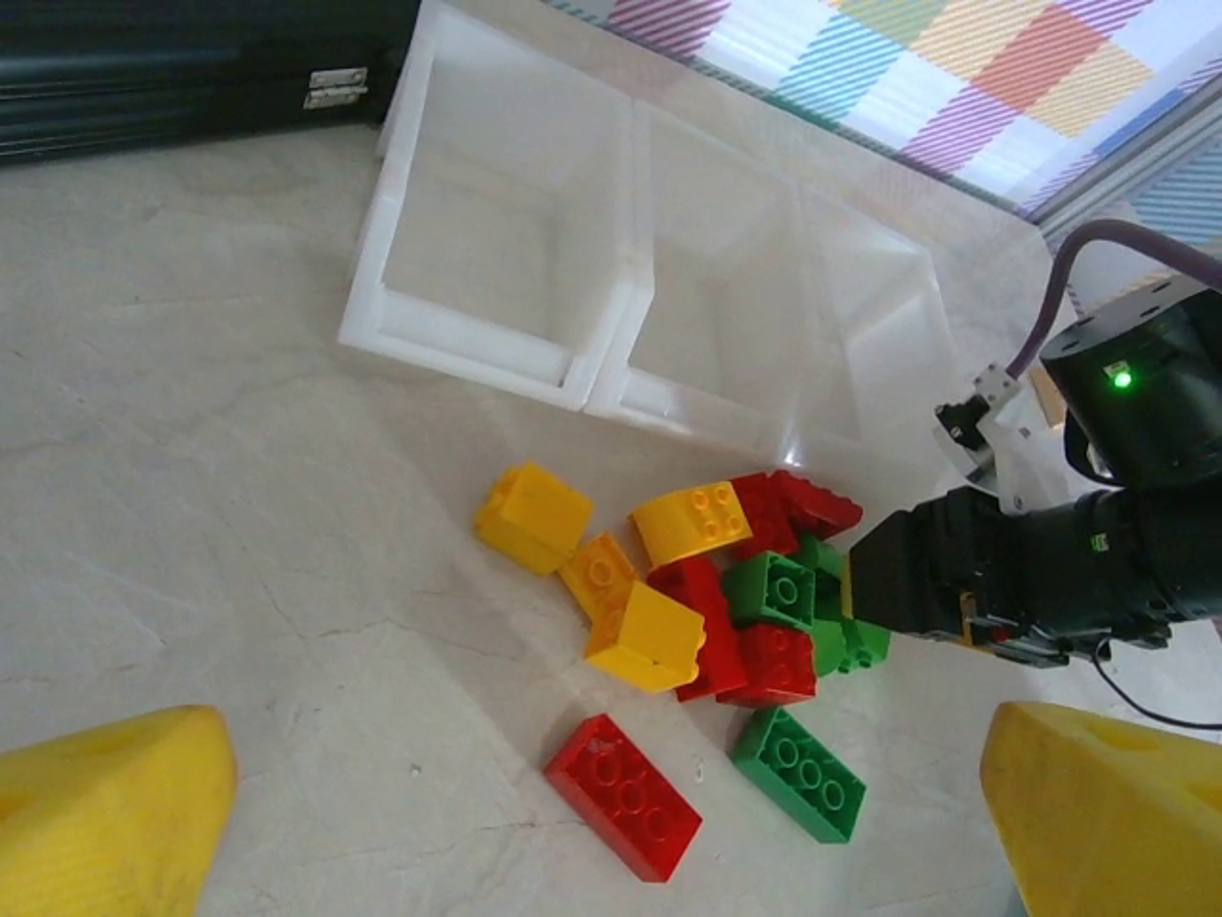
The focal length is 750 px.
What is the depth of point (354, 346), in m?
0.33
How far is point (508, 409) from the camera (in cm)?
38.7
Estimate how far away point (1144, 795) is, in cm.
6.7
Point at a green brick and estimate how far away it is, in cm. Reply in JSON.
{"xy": [778, 755], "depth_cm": 35.4}
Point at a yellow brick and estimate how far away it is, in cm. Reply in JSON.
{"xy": [531, 516], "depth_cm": 33.1}
